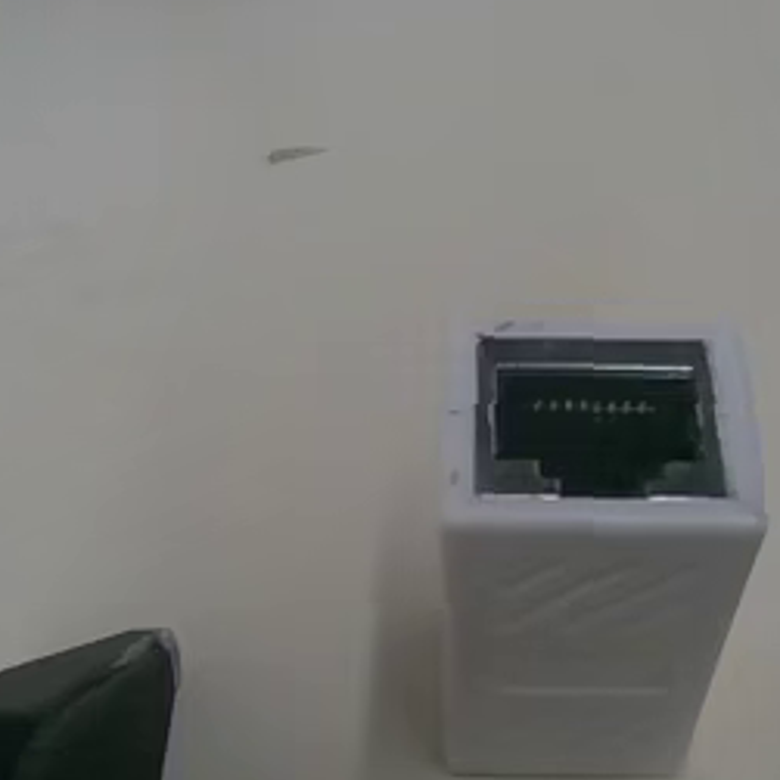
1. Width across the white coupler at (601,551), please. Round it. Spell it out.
two centimetres
